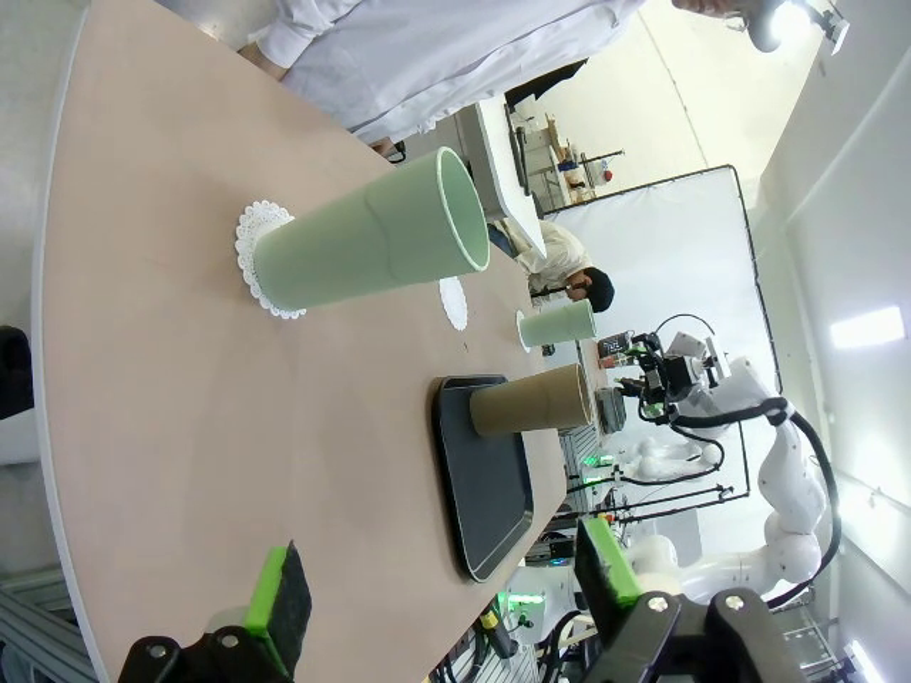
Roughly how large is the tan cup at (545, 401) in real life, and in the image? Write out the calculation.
True span ≈ 16.2 cm
Opposite edges: (471, 418), (587, 392)
Apparent span = √((587 − 471)² + (418 − 392)²) = 119 px
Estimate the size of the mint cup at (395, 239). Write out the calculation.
True span ≈ 17.1 cm
Opposite edges: (269, 299), (478, 201)
Apparent span = √((478 − 269)² + (299 − 201)²) = 231 px
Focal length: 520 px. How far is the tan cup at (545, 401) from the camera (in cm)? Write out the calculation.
Distance from the camera = focal length × true span ÷ apparent span = 520 × 16.2 ÷ 119 = 70.8 cm
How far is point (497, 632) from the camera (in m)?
0.906
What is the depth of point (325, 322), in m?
0.439
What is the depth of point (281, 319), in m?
0.383
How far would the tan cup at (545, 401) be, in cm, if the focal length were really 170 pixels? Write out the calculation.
Distance from the camera = focal length × true span ÷ apparent span = 170 × 16.2 ÷ 119 = 23.1 cm
